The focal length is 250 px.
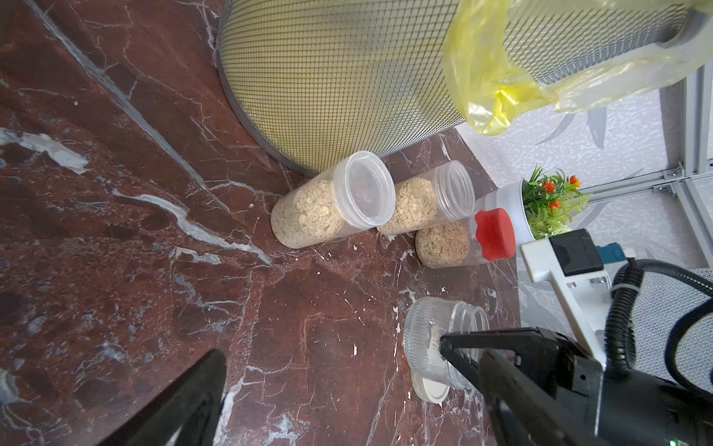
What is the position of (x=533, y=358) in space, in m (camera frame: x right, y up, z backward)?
(0.131, -0.094, -0.184)

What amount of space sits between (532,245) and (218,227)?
0.27m

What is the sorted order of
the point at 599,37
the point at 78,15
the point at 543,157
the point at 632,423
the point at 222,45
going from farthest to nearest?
the point at 543,157
the point at 222,45
the point at 78,15
the point at 632,423
the point at 599,37

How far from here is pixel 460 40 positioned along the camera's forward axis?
0.363 ft

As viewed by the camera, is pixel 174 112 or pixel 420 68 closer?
pixel 420 68

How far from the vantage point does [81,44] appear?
181 mm

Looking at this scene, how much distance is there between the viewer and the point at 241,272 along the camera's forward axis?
0.23 metres

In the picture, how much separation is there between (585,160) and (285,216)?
0.83 metres

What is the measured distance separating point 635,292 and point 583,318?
0.128ft

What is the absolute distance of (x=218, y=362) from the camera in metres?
0.08

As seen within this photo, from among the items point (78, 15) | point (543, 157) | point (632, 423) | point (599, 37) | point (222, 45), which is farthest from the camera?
point (543, 157)

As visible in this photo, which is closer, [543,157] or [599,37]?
[599,37]

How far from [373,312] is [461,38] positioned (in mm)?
285

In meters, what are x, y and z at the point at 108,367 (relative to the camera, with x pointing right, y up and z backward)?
(-0.158, -0.088, -0.160)

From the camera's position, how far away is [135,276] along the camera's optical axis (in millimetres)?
177

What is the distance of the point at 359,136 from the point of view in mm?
223

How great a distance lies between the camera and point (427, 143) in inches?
20.57

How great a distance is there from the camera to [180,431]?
0.07 m

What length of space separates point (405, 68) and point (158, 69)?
20.7 centimetres

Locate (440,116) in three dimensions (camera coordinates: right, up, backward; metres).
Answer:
(0.066, 0.076, -0.192)

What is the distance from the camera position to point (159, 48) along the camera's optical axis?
215 mm

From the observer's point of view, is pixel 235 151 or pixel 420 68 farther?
pixel 235 151

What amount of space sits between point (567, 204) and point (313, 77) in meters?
0.53
